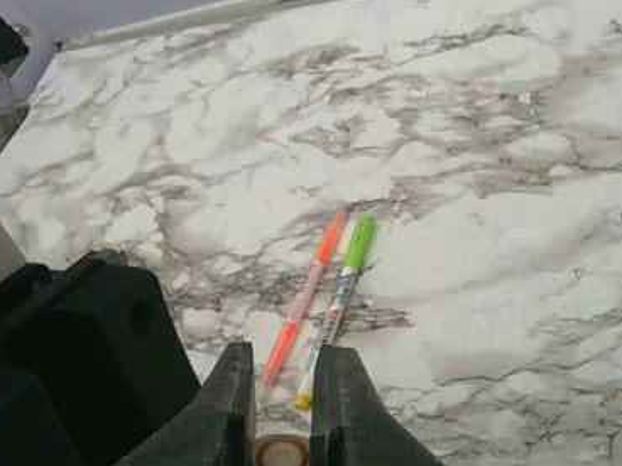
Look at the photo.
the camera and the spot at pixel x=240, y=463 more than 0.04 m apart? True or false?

True

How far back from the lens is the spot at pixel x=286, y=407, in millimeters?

130

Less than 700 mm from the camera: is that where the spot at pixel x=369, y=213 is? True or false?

True

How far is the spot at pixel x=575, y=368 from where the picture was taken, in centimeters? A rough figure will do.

39

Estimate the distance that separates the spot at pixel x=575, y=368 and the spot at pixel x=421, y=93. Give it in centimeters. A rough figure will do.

26

